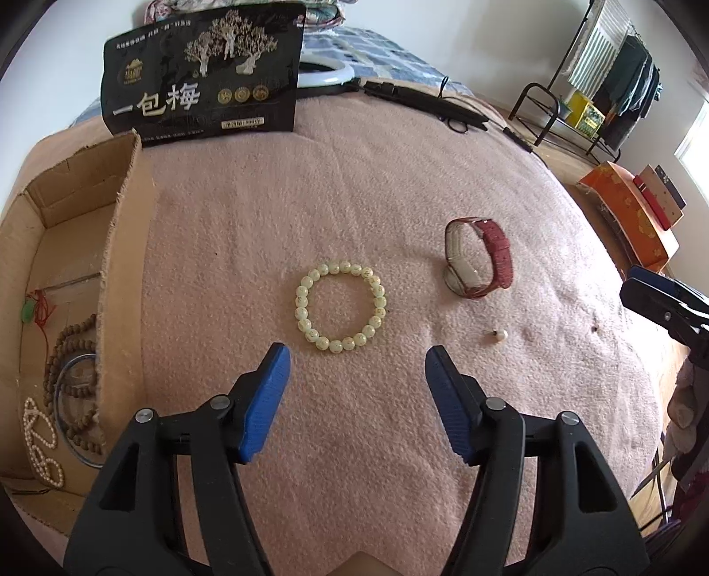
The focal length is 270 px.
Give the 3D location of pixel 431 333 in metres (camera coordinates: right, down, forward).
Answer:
(0.051, 0.036, 0.173)

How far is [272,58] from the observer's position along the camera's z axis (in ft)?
0.646

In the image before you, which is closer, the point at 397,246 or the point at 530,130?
the point at 397,246

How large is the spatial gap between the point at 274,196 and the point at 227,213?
4.1cm

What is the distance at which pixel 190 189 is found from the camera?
0.198m

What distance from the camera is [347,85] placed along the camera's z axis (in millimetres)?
337

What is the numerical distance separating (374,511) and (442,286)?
159mm

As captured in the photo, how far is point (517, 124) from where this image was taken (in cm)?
146.9

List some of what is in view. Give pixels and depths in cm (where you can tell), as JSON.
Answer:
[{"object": "orange box", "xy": [629, 212]}, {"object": "cardboard box", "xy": [119, 247]}, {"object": "pearl string", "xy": [42, 438]}, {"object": "black snack bag", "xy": [199, 75], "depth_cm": 18.6}, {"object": "red-strap watch", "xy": [479, 257], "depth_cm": 21.8}, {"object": "pale bead bracelet", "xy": [340, 305]}]

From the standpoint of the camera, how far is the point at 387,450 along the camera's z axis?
0.131m

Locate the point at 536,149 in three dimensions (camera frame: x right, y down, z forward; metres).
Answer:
(1.159, -0.827, 1.314)

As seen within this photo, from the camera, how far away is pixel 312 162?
0.239m

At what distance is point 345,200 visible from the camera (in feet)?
0.723

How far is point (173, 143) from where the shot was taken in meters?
0.228

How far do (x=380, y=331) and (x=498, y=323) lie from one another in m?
0.097

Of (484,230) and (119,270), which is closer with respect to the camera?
(119,270)

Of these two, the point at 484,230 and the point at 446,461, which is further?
the point at 484,230

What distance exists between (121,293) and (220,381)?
7.4 cm
